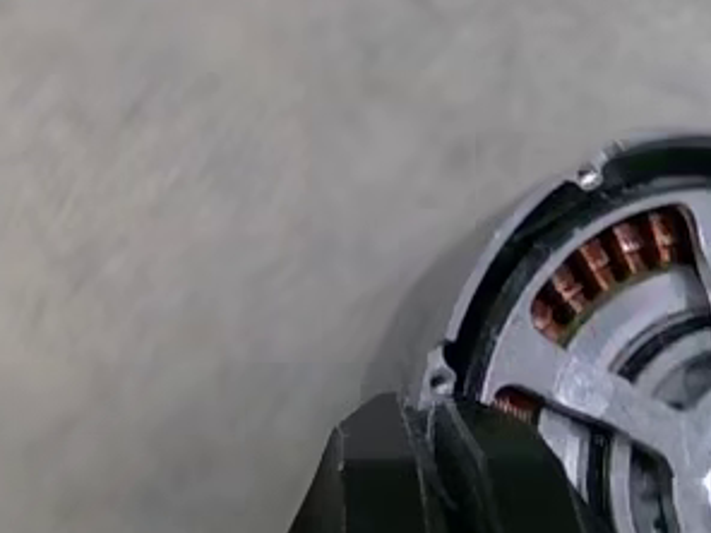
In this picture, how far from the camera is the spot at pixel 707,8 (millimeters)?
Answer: 172 mm
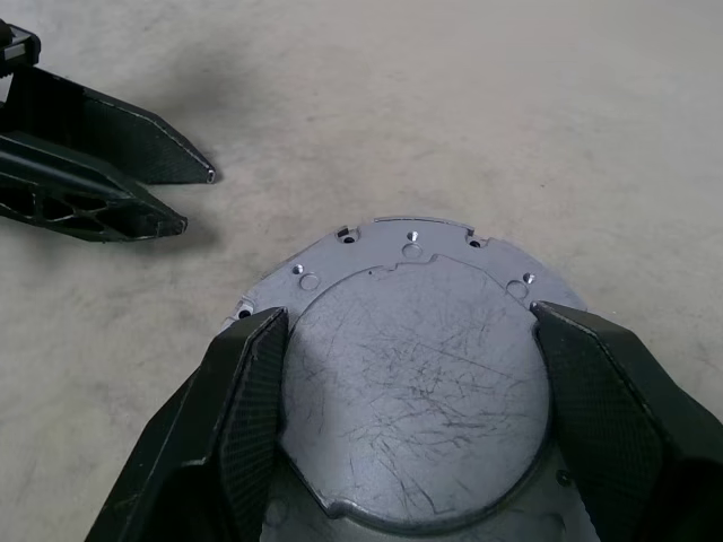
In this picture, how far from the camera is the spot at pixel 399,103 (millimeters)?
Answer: 207 mm
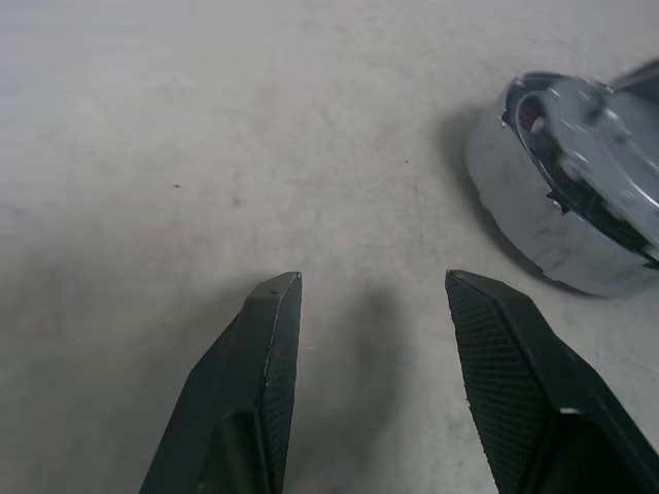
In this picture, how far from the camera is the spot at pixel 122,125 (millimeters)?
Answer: 138 mm
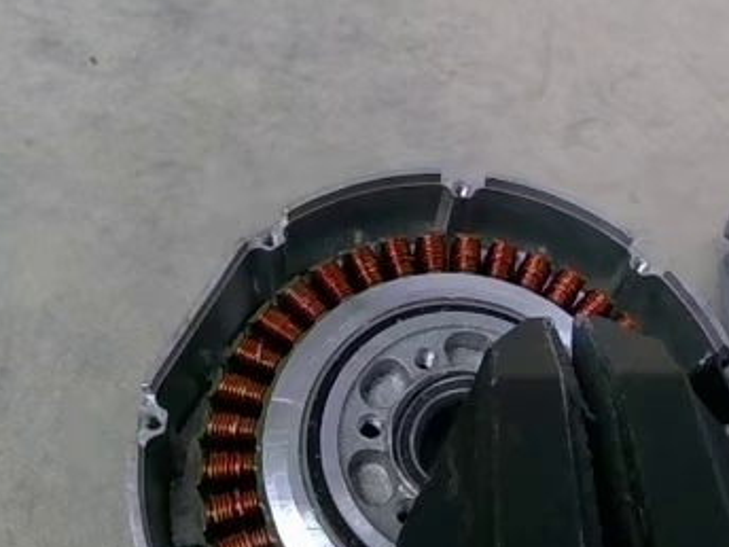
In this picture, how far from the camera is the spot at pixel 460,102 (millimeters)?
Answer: 191 mm
